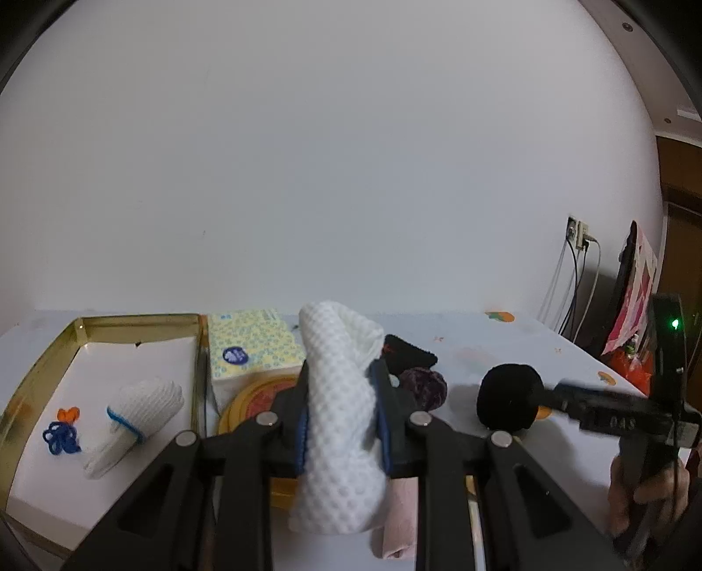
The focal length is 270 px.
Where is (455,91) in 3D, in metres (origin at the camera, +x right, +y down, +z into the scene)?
(0.198, -0.371, 0.340)

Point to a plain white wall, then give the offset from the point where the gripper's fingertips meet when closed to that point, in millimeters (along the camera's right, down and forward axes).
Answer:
[342,154], offset (-2, -247, 221)

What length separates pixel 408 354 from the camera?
32.6cm

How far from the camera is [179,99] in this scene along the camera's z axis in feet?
0.811

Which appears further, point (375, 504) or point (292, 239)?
point (292, 239)

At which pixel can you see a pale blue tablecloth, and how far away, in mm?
(496, 347), 399 mm

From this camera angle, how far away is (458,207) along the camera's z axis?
43.7 centimetres

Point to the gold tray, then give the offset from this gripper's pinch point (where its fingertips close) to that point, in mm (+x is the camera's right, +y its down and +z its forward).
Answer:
[132, 321], offset (-253, -10, 117)

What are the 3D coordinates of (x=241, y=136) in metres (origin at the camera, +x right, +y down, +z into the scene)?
(-0.142, -0.227, 0.302)

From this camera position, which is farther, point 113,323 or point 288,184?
point 288,184

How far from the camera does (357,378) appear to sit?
0.098 metres

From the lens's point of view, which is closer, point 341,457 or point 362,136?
point 341,457

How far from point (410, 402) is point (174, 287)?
39.5cm

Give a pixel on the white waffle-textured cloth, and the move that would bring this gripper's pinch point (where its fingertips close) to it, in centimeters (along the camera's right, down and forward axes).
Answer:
(340, 422), offset (-0.1, 0.5, -4.9)

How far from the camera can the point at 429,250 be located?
454 millimetres

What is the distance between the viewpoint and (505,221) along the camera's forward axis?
1.575ft

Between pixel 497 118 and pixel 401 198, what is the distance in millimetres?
293

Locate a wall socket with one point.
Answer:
[578,229]

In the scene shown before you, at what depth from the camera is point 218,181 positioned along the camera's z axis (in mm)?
319

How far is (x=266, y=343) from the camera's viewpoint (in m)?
0.238

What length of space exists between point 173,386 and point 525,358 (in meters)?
0.482

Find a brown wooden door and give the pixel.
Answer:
[682, 229]

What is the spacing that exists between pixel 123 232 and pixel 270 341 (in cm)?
30.6
